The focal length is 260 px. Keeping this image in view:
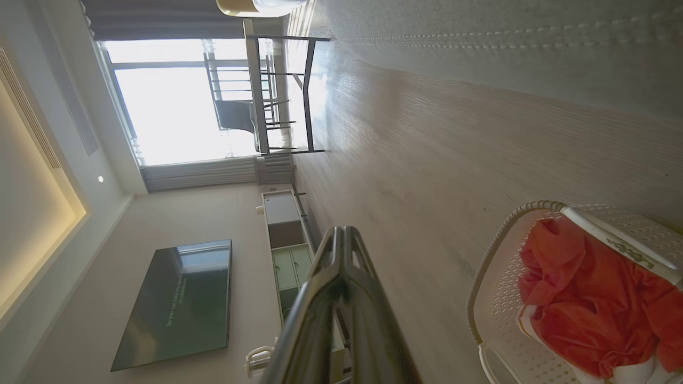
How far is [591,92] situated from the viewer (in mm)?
151

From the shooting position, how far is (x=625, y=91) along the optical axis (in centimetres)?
13.4
